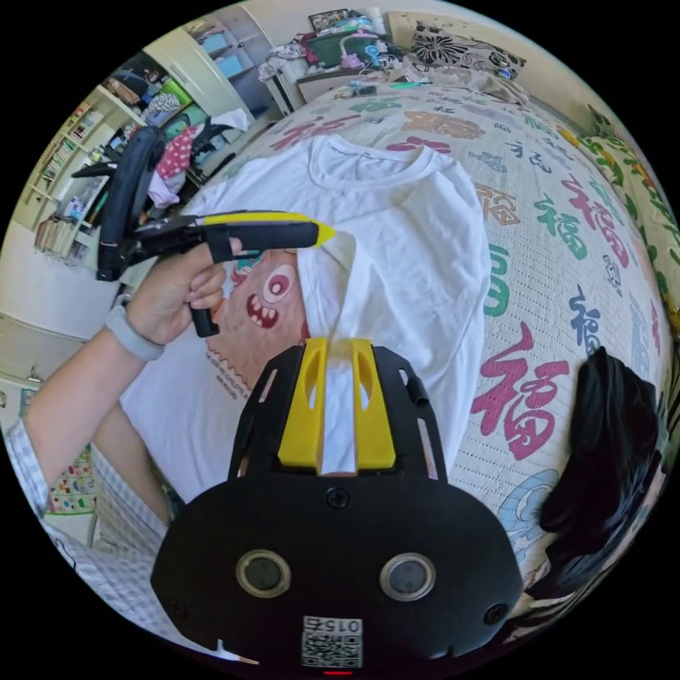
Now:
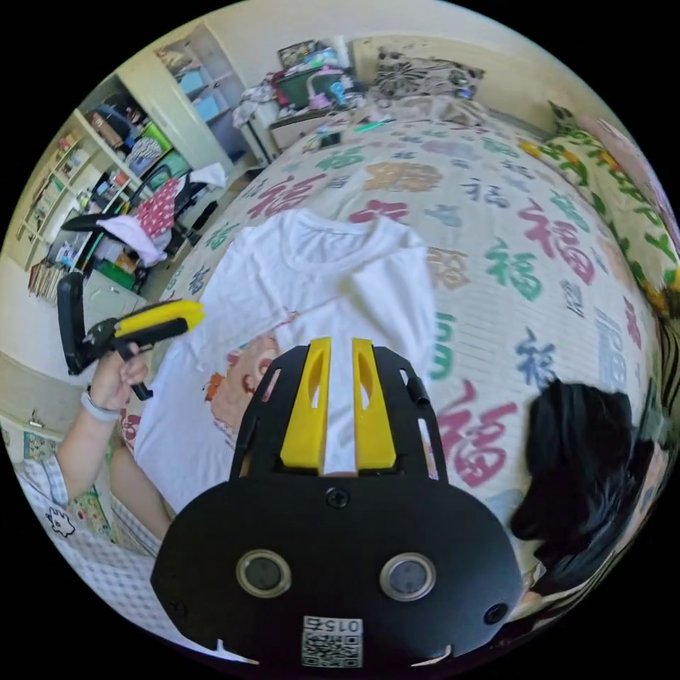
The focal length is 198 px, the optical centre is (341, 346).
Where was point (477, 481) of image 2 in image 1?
[524, 451]
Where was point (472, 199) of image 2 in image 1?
[517, 156]
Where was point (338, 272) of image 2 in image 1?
[375, 189]
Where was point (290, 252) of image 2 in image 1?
[318, 171]
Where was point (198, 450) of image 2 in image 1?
[185, 391]
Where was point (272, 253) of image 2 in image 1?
[297, 173]
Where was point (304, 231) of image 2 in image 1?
[336, 155]
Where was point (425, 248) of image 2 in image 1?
[472, 183]
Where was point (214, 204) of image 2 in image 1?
[233, 155]
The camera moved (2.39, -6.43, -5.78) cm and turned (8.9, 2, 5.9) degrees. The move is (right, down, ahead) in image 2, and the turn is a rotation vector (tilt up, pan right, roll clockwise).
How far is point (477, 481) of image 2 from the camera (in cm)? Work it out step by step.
Match in image 1: (524, 451)
Lens distortion: too large to triangulate
Estimated depth ≈ 18.6 cm
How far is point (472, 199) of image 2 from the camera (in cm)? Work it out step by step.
Match in image 1: (517, 156)
Lens distortion: too large to triangulate
Estimated depth ≈ 31.6 cm
